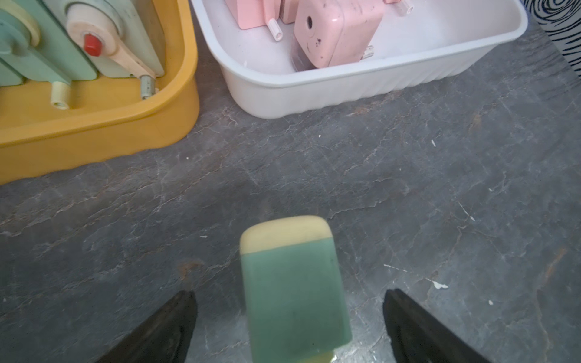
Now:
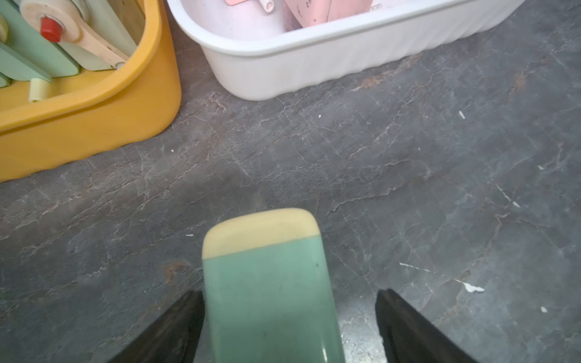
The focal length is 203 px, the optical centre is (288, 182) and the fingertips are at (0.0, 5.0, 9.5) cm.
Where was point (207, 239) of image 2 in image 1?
[244, 238]
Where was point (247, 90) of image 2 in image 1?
[261, 111]
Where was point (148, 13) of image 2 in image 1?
[186, 42]
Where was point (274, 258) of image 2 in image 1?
[300, 254]
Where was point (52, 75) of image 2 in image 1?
[72, 79]
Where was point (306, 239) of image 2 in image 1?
[324, 240]
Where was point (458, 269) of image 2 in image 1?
[429, 270]
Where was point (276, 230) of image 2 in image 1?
[300, 231]
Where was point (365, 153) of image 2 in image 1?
[357, 170]
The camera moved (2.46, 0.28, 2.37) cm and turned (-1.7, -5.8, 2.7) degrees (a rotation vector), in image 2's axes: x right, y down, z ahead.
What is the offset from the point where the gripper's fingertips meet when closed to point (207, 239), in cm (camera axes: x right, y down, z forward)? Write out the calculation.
Same point in image 1: (244, 238)
Lens distortion: small
Without the rotation = (244, 238) rotated by (1.7, 5.8, -2.7) degrees = (268, 232)
Shift in x = 268 - 207 = 61 px
Pixels from centre = 268 - 288 = -20 px
Depth = (focal length × move right - pixels from centre × move ahead) / shift = (203 × 2.46 - (-20) × 2.37) / 61 = (499.38 - (-47.4)) / 61 = 546.78 / 61 = 9.0 cm
Right of the camera ≈ -3.6 cm
Down from the camera ≈ 2.3 cm
From the fingertips = (right, down, depth) - fingertips = (-3.6, 2.3, 9.0) - (0.0, 5.0, 9.5) = (-3.6, -2.7, -0.5) cm
Is that point where the fingertips would close? no
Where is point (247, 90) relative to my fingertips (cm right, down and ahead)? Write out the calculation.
Same point in image 1: (261, 111)
Lens distortion: small
Without the rotation = (261, 111) rotated by (1.7, 5.8, -2.7) degrees = (278, 106)
Shift in x = 278 - 247 = 31 px
Pixels from centre = 278 - 288 = -10 px
Depth = (focal length × move right - pixels from centre × move ahead) / shift = (203 × 2.46 - (-10) × 2.37) / 31 = (499.38 - (-23.7)) / 31 = 523.08 / 31 = 16.9 cm
Right of the camera ≈ -3.4 cm
Down from the camera ≈ -7.2 cm
From the fingertips = (right, down, depth) - fingertips = (-3.4, -7.2, 16.9) - (0.0, 5.0, 9.5) = (-3.4, -12.2, 7.4) cm
Is that point where the fingertips would close? no
